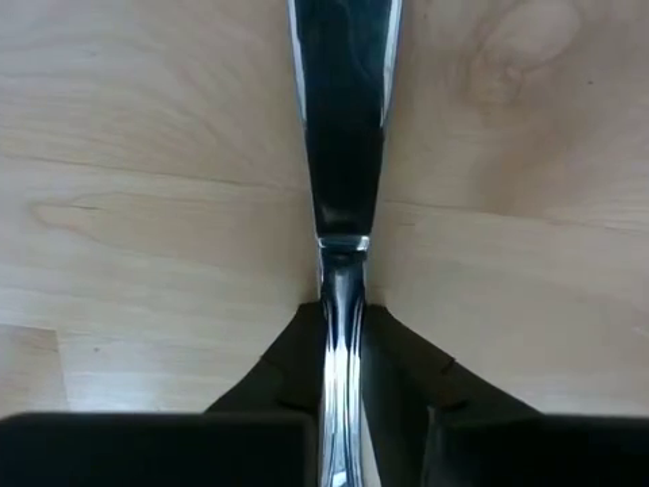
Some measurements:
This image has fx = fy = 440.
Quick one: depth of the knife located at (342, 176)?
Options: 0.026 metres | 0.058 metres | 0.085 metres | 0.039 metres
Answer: 0.085 metres
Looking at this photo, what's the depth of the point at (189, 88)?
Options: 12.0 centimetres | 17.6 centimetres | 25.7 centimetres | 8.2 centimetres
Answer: 8.2 centimetres
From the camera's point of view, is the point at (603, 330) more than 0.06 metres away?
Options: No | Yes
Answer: Yes
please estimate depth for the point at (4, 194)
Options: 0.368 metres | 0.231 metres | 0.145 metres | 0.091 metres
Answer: 0.091 metres
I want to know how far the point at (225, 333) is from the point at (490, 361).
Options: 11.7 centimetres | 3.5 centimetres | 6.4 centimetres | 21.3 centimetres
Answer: 6.4 centimetres
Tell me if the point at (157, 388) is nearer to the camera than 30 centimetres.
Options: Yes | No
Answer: Yes
